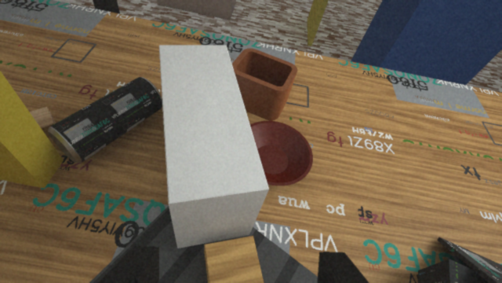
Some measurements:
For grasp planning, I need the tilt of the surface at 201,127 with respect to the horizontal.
0°

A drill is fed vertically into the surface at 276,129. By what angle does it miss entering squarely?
41°

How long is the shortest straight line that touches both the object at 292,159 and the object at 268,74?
26 millimetres

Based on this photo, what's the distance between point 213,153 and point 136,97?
178 millimetres

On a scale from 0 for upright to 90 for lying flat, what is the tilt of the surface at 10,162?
0°

